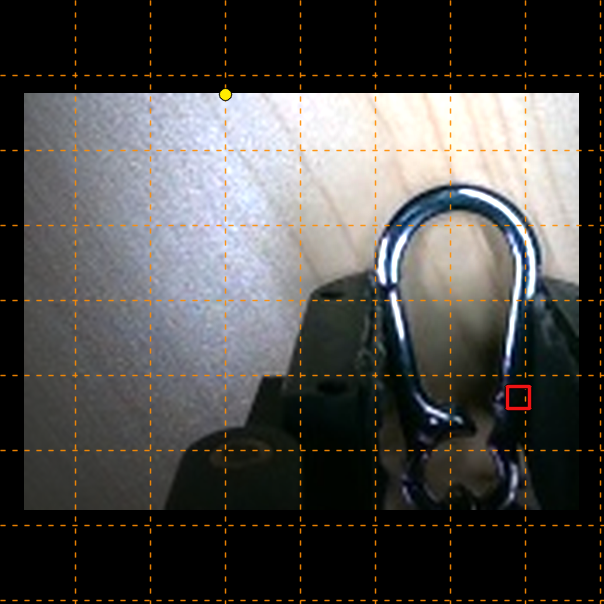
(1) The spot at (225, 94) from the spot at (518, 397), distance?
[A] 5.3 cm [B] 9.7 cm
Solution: [A]
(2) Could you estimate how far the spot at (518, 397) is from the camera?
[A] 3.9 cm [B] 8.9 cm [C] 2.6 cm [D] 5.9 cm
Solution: [B]
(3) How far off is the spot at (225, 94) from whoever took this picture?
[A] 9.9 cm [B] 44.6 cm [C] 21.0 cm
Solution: [A]
